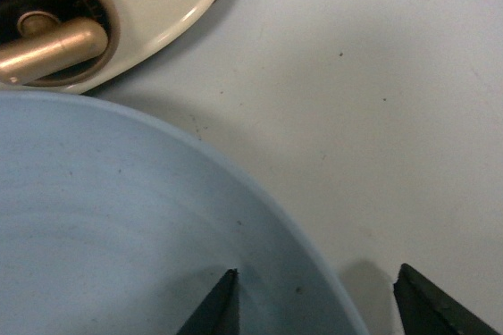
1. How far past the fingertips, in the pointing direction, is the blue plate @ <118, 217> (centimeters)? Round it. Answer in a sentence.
In the pointing direction, the distance still to close between the jaws and the blue plate @ <118, 217> is 2 cm.
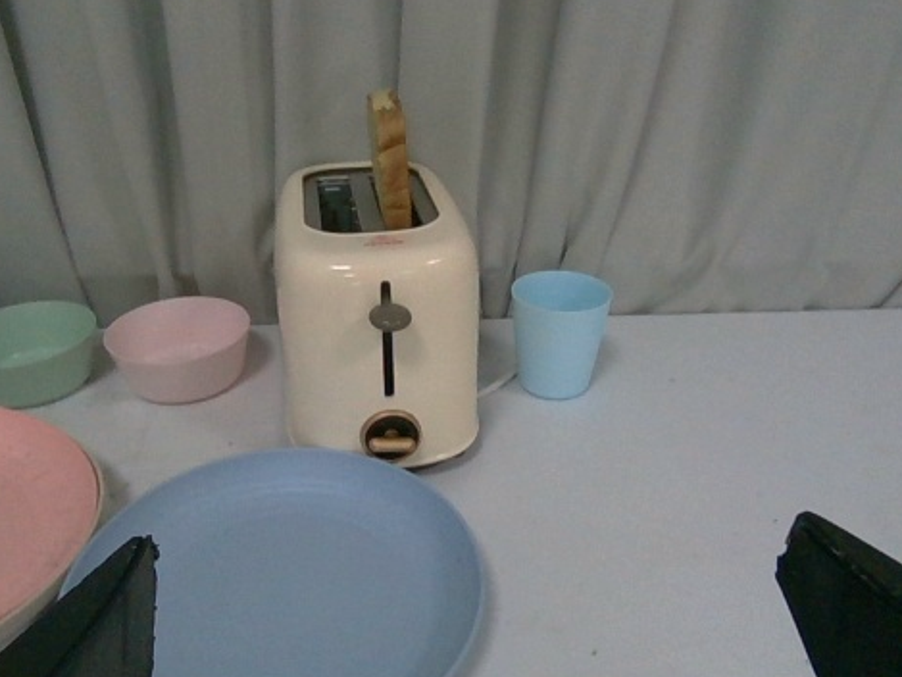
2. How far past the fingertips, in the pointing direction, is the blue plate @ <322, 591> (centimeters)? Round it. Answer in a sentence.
In the pointing direction, the distance still to close between the jaws and the blue plate @ <322, 591> is 24 cm.
